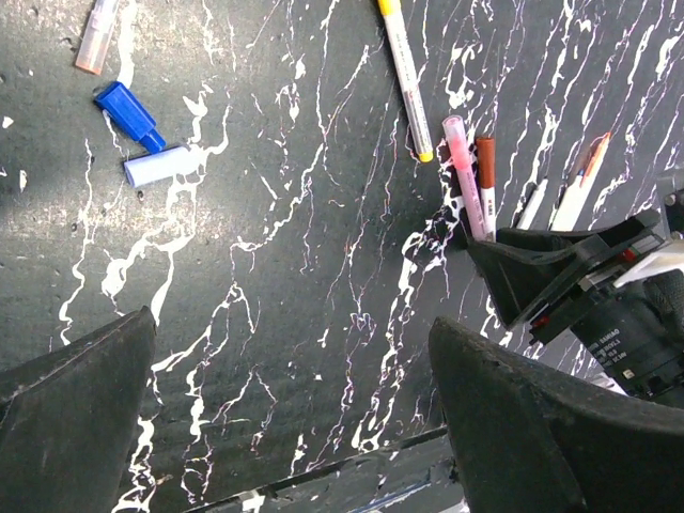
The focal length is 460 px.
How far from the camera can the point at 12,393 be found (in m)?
0.075

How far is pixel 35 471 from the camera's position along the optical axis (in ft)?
0.252

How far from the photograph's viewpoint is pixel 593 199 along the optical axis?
0.518 m

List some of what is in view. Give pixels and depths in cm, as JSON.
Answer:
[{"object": "blue cap", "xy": [130, 114], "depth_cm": 19.2}]

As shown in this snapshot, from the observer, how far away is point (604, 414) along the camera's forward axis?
71 millimetres

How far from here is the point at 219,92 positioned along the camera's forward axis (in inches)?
8.88

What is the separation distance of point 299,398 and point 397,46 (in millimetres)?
248

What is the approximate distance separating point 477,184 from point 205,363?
0.805 feet

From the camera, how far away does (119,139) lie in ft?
0.667

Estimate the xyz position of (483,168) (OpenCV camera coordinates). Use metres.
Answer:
(0.108, -0.068, 0.369)

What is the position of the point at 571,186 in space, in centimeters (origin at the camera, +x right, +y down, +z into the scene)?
(22.3, -6.8, 47.5)

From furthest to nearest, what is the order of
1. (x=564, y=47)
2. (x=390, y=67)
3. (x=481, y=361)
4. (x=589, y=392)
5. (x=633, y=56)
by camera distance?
(x=633, y=56), (x=564, y=47), (x=390, y=67), (x=481, y=361), (x=589, y=392)

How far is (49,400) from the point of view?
0.267 feet

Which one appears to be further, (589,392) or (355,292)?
(355,292)

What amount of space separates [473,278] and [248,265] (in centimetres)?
23.6

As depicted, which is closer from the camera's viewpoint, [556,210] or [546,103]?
[546,103]

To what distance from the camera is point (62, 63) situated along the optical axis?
0.179 metres

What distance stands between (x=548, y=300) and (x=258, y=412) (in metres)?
0.213
